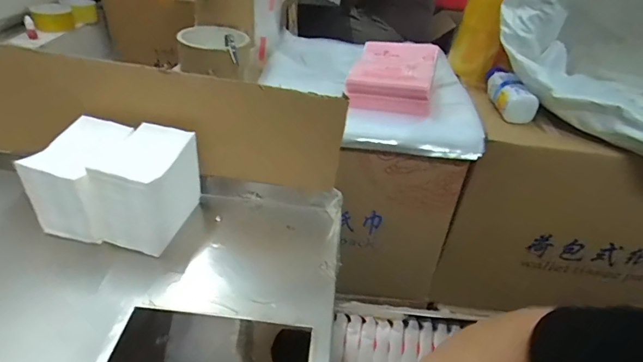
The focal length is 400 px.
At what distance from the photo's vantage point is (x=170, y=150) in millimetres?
436

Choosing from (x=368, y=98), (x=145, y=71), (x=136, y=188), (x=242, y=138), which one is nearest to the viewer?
(x=136, y=188)

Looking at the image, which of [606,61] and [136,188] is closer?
[136,188]

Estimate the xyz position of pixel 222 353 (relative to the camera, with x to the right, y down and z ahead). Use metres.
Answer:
(-0.123, 0.213, 0.497)

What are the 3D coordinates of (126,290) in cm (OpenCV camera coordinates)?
(-21.0, 11.8, 43.3)

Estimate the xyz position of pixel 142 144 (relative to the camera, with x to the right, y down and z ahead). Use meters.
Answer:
(-0.197, -0.040, 0.442)

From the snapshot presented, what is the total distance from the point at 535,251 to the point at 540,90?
27.7cm

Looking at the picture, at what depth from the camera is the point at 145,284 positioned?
43.6 cm

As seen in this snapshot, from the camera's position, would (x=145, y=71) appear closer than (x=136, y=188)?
No

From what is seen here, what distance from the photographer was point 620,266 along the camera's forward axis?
0.671 meters

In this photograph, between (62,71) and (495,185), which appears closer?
(62,71)

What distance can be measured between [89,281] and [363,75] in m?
0.447

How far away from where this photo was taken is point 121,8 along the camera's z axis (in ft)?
3.665

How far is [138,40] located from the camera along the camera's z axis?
1.165 m

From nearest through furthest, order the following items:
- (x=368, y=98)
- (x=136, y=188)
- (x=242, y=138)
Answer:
(x=136, y=188) → (x=242, y=138) → (x=368, y=98)

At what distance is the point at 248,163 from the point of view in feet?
1.692

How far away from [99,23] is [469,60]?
3.239ft

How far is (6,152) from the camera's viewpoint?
513 millimetres

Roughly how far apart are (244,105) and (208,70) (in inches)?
5.19

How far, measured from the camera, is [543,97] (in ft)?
1.893

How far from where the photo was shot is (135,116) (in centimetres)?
46.5

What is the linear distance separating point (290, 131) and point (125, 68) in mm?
192

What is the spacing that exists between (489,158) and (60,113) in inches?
22.42
